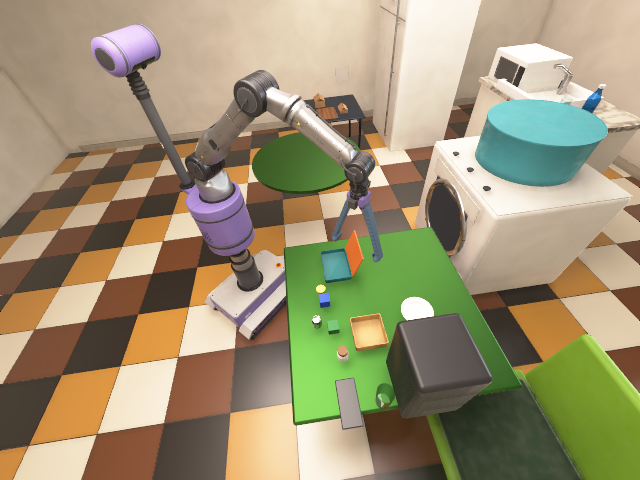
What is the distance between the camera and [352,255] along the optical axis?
1.470m

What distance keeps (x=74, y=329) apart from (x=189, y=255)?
98.5 centimetres

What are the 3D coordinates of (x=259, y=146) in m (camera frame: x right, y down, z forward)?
(-0.844, -1.304, 3.925)

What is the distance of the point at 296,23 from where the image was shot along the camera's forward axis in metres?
3.391

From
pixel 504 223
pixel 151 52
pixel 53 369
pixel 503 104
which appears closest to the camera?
pixel 151 52

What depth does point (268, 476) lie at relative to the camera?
1508mm

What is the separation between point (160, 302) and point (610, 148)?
142.28 inches

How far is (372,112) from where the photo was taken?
428.1cm

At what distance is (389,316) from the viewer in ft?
4.322

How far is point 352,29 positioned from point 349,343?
383.2 centimetres

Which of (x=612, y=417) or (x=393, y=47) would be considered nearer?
(x=612, y=417)

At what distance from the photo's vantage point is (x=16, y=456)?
5.400 feet

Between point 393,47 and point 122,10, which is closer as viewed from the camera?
point 393,47

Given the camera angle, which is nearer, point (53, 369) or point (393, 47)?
point (53, 369)

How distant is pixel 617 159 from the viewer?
10.109 feet

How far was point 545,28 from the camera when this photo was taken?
3711 mm

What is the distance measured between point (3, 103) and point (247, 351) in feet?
13.820

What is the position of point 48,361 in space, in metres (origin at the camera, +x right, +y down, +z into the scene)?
(-1.951, 0.873, 2.023)

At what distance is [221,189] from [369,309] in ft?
3.135

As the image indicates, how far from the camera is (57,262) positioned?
2680mm

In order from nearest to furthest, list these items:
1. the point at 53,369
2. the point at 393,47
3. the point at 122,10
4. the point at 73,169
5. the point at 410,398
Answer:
the point at 410,398 < the point at 53,369 < the point at 393,47 < the point at 122,10 < the point at 73,169

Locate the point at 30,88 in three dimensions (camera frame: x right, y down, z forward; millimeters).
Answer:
(-3621, -1895, 3521)

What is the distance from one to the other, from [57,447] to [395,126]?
155.28 inches
